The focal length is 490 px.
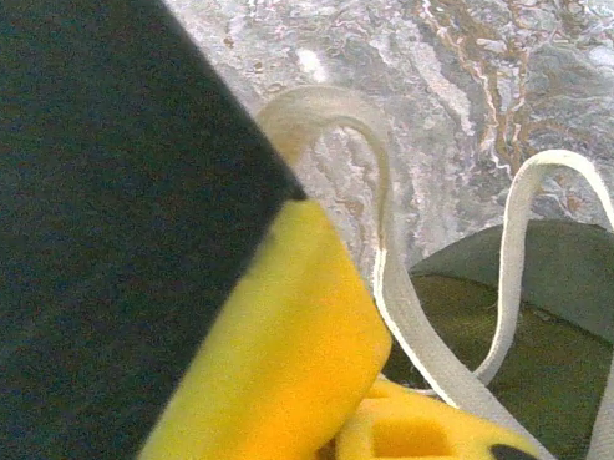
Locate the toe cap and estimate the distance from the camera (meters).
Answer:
[544,323], 0.143 meters

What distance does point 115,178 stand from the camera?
3.4cm

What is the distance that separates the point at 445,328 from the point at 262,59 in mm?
202

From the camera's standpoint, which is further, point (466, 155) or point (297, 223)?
point (466, 155)

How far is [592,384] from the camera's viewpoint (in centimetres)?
13.0

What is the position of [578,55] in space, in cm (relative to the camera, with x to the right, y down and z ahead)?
(13.2, -8.5, 22.7)

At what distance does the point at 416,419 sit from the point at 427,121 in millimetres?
186

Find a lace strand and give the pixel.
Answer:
(420, 342)

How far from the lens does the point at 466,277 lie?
0.516ft

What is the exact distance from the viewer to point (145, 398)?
3.7cm

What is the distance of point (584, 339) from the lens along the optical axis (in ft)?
0.455

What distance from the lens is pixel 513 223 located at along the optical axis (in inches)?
6.25

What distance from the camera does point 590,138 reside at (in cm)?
20.7

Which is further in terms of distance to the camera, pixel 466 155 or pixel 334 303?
pixel 466 155

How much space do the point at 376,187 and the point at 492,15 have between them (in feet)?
0.397

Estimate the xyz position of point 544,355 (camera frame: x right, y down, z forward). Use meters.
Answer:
(0.068, 0.036, 0.138)

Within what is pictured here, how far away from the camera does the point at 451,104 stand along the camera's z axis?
0.235 meters

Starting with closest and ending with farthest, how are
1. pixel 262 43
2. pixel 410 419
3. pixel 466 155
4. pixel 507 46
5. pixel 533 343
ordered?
1. pixel 410 419
2. pixel 533 343
3. pixel 466 155
4. pixel 507 46
5. pixel 262 43

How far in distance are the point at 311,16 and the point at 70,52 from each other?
0.941ft
